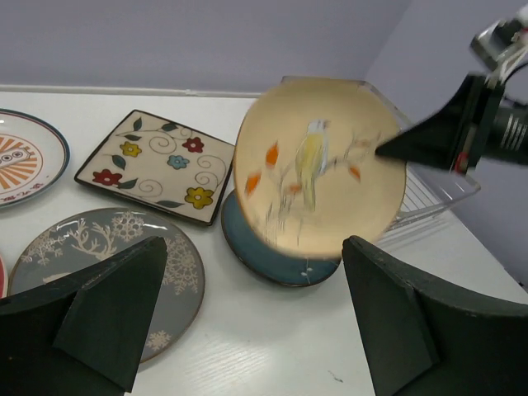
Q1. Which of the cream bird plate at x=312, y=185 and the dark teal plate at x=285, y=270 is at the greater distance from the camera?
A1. The dark teal plate

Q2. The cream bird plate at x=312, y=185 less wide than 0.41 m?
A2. Yes

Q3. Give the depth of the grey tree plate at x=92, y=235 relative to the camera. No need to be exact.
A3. 0.42 m

